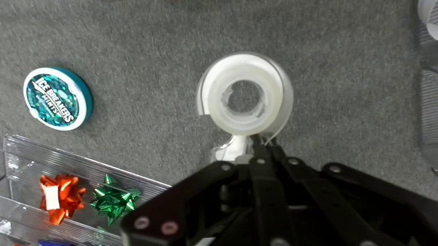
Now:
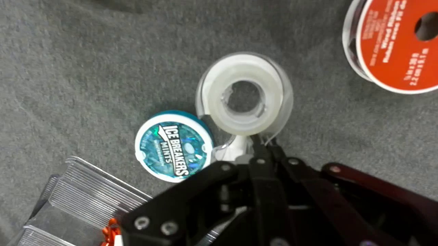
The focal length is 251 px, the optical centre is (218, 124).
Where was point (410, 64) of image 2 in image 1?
out of view
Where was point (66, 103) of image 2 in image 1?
out of view
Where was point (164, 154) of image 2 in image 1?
[49, 105]
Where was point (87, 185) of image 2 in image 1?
[26, 154]
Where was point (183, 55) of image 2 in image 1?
[29, 16]
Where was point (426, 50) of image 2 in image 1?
out of view
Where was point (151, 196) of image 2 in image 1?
[72, 151]
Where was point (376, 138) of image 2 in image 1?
[211, 30]
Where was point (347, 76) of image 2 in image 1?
out of view
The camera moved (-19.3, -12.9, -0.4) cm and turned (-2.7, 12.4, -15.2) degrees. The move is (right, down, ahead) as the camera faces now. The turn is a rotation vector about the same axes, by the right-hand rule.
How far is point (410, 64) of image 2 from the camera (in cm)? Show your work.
Same point in image 1: out of view, so can't triangulate
Depth by eye: about 19.4 cm
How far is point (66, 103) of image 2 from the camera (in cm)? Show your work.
Same point in image 1: out of view, so can't triangulate
Depth by eye: about 25.9 cm
